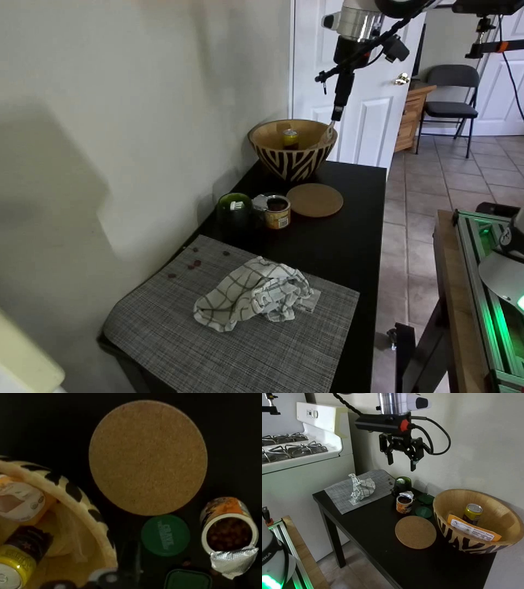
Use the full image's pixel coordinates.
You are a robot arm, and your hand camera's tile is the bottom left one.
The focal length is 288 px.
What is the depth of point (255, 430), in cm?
42.3
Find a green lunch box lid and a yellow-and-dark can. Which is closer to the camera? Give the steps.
Green lunch box lid: at (188, 587), depth ≈ 56.7 cm
Yellow-and-dark can: at (16, 560), depth ≈ 37.5 cm
Comparison: 37.5 < 56.7
Answer: yellow-and-dark can
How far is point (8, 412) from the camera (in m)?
0.43
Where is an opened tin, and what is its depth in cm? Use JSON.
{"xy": [224, 506], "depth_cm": 44.3}
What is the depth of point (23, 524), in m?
0.43
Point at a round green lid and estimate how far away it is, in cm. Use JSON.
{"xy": [165, 535], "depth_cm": 51.2}
